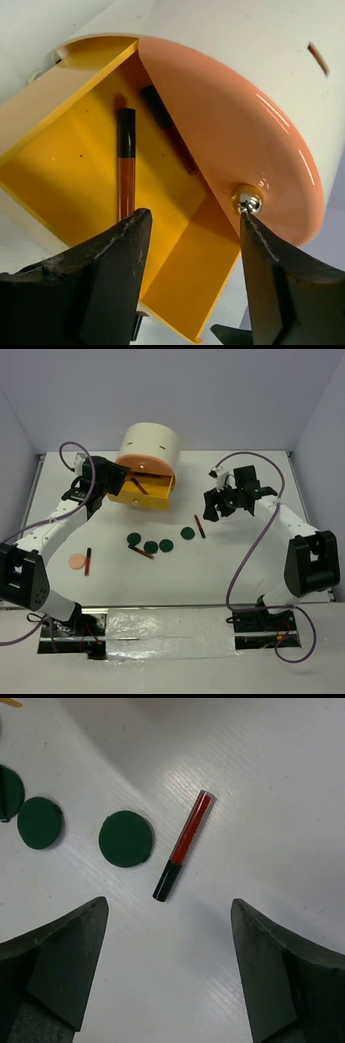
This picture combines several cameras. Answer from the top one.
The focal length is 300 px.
The shut orange drawer at (221, 128) is at a depth of 0.166 m.
The lateral move that lines the hand up with the red lip-gloss tube at (125, 178) is 0.060 m to the left.
To center on the shut orange drawer at (221, 128), the arm must translate right.
